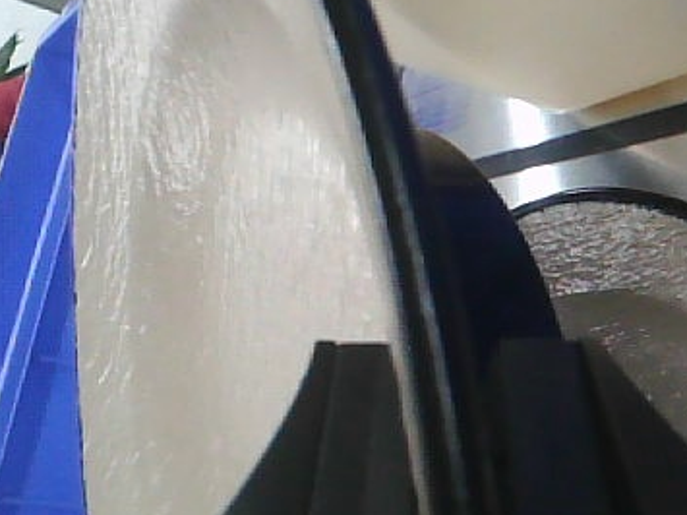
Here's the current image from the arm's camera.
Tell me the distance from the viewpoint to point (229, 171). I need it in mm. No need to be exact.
206 mm.
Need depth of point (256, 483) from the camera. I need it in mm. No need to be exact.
92 mm.
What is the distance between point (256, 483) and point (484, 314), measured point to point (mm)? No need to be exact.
46 mm.
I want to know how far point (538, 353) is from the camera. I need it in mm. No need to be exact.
108 mm.
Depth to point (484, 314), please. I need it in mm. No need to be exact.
128 mm.
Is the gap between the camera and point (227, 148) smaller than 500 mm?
Yes.
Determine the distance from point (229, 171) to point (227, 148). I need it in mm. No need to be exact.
5 mm.
